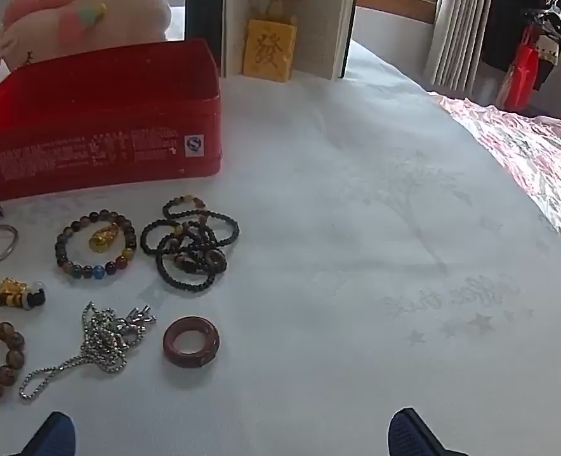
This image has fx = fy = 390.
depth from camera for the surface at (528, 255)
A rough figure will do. 12 inches
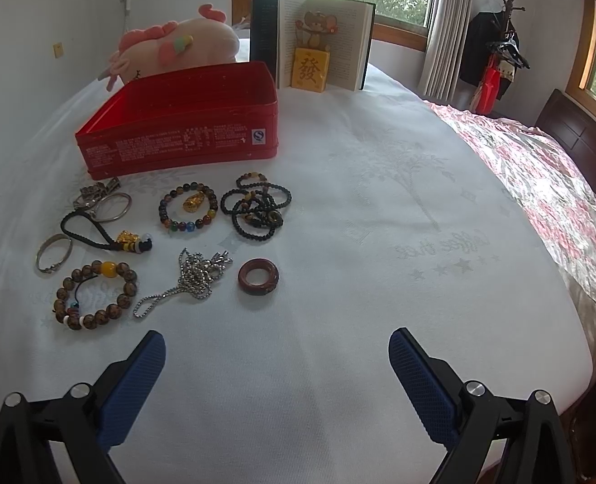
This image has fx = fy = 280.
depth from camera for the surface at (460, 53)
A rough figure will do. 61 inches
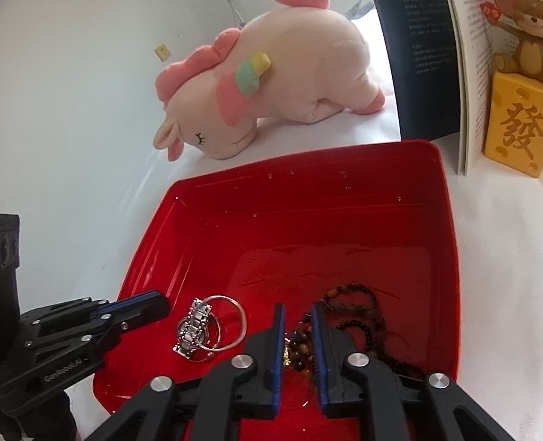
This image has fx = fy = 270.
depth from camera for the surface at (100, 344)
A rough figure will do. 4 inches
